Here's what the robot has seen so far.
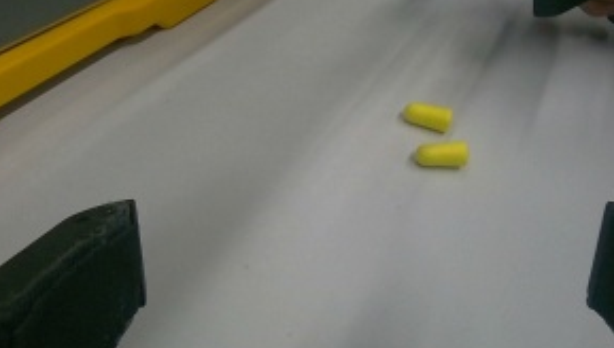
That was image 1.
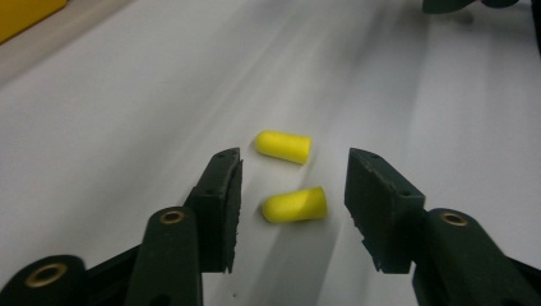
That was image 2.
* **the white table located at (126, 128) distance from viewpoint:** 12.8 centimetres
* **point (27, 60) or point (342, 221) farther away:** Point (27, 60)
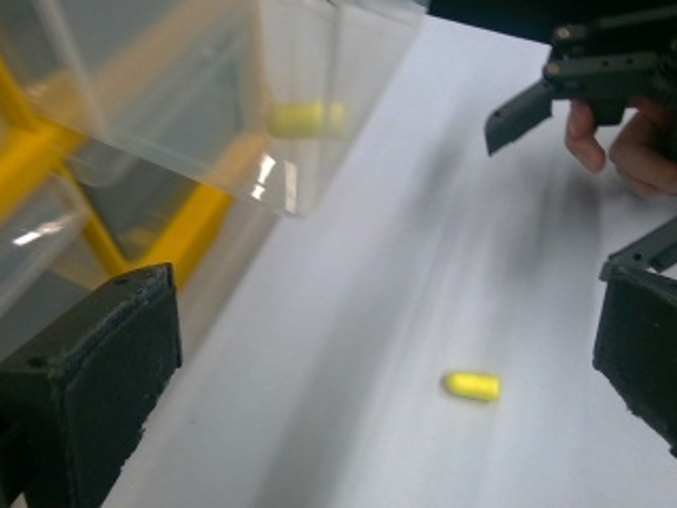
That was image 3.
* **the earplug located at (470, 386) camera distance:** 21.8 centimetres
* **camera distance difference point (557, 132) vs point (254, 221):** 6.0 centimetres
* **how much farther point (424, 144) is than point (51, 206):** 17.1 centimetres
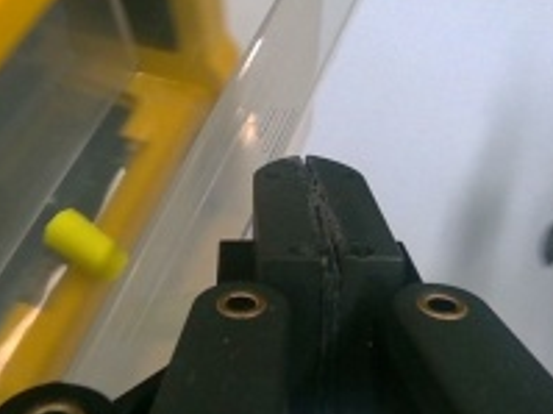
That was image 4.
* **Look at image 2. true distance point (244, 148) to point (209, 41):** 8.0 centimetres
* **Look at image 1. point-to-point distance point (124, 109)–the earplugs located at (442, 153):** 15.6 centimetres
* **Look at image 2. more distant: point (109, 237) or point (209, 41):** Point (209, 41)
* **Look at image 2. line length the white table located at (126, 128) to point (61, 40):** 7.6 centimetres
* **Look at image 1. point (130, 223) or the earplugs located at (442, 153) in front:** Point (130, 223)
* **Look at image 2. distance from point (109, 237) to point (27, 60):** 11.1 centimetres
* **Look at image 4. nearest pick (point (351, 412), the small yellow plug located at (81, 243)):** Point (351, 412)
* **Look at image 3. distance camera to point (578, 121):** 24.4 centimetres
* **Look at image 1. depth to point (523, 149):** 24.2 centimetres
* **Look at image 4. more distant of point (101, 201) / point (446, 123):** Point (446, 123)
